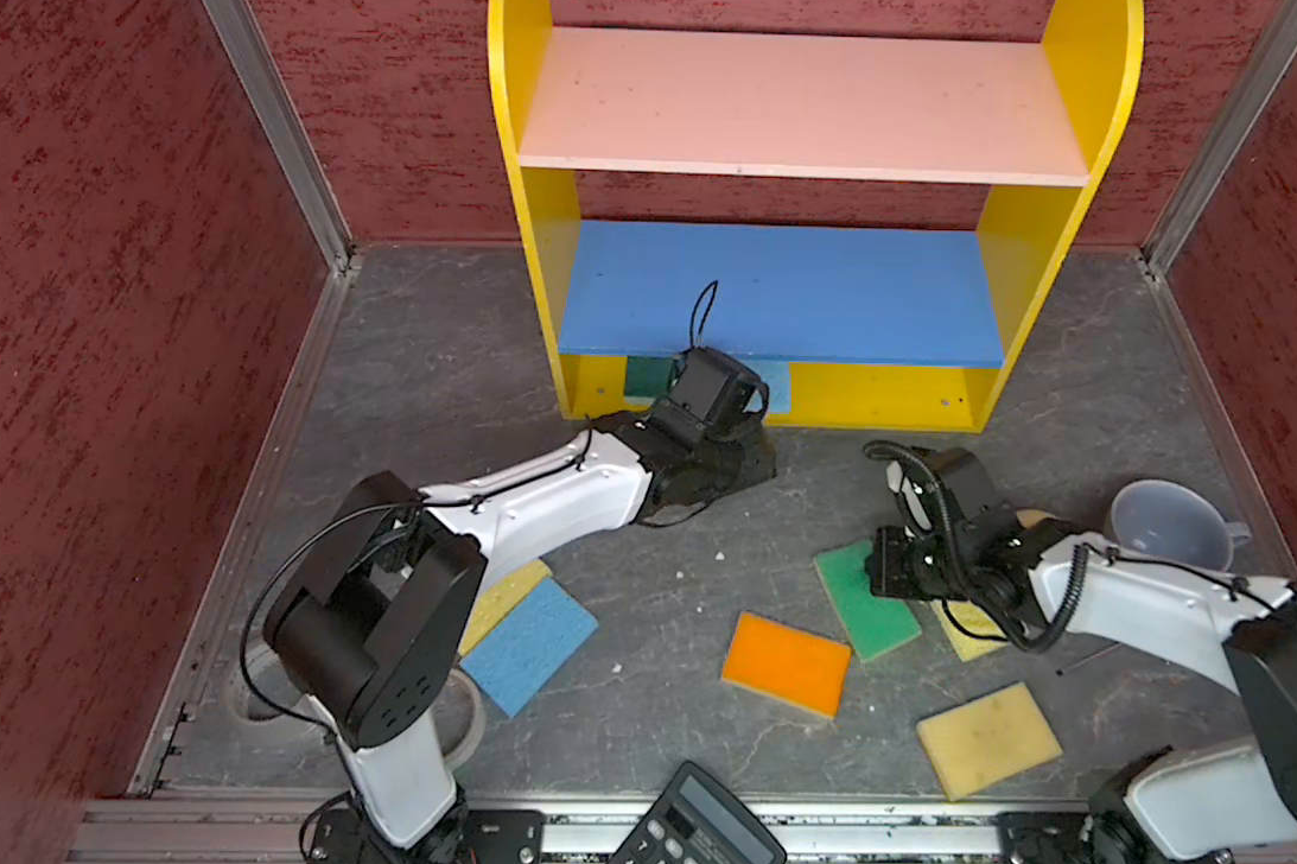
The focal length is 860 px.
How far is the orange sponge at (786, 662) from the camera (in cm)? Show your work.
Actual size: about 12.2 cm
Opposite edges: (727, 643), (844, 682)
Size in the image = sqrt((844 - 727)^2 + (682 - 643)^2) = 123 px
Depth = focal length * actual size / size in the image = 860 * 12.2 / 123 = 85.3 cm
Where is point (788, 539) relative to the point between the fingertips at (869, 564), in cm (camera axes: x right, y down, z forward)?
-8.3, -1.9, 3.4
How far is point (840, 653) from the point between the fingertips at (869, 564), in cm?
10.1
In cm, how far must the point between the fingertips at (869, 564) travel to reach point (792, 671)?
14.1
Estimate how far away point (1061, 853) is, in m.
0.751
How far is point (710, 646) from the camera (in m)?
0.877
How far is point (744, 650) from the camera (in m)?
0.861
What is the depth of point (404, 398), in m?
1.074
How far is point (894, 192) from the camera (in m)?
1.198
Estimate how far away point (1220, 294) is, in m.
1.143
